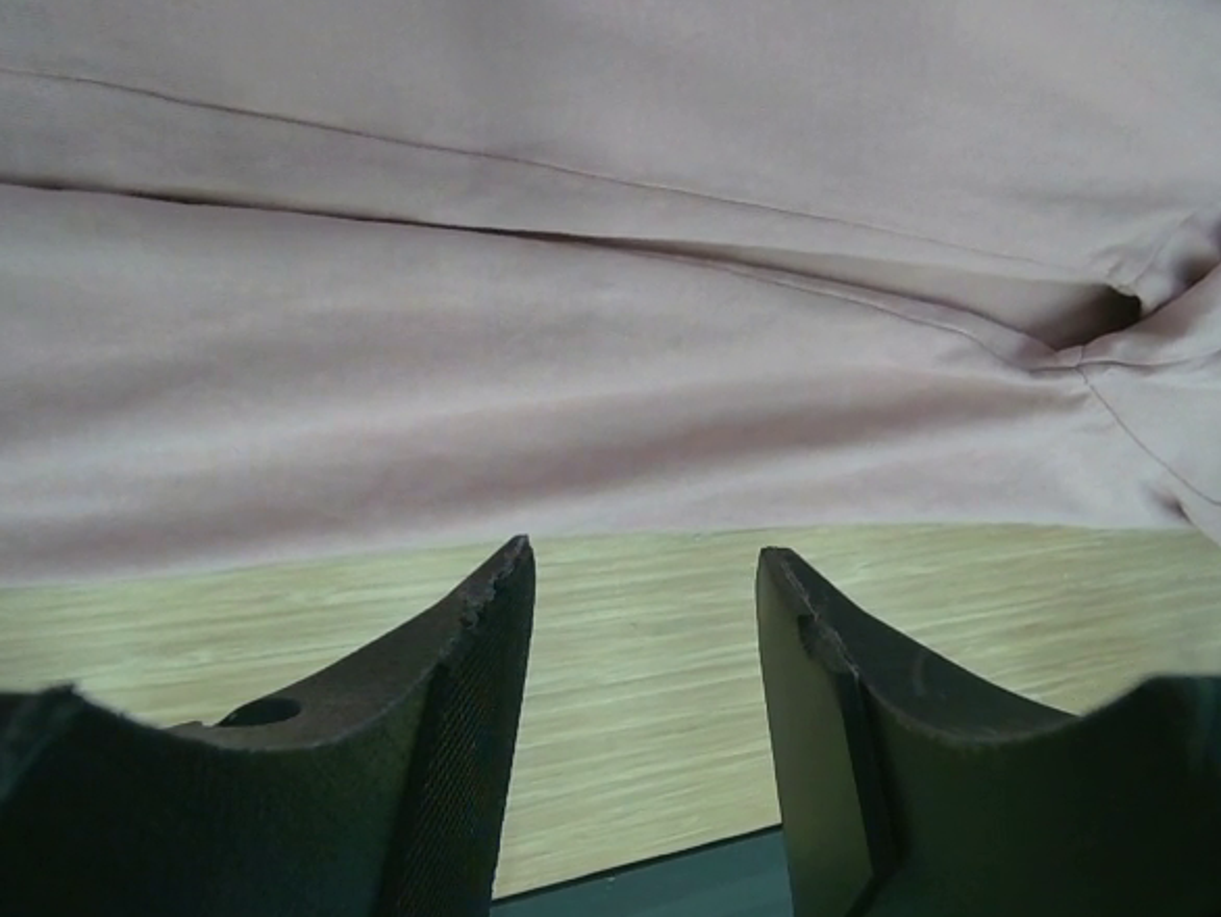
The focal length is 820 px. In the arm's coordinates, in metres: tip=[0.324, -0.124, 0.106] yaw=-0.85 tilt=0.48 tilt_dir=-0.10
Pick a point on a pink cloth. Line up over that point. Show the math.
Pink cloth: at (836, 207)
Where the gripper would land: (537, 361)
Error right in the image ≈ 0.086 m
Error up in the image ≈ 0.033 m
Image right, in the arm's axes = (cos(yaw), sin(yaw)) = (cos(-0.85), sin(-0.85)) = (0.660, -0.751)
Image up, in the arm's axes = (-sin(yaw), cos(yaw)) = (0.751, 0.660)
Move = error right × image right + error up × image up = 0.086 × (0.660, -0.751) + 0.033 × (0.751, 0.660) = (0.082, -0.043) m
Goal = tip + move = (0.324, -0.124) + (0.082, -0.043) = (0.406, -0.167) m
Distance to move = √(0.082² + (-0.043)²) = 0.093 m
Lined up before moving (within 0.02 m)? 0.093 ≥ 0.02, so no
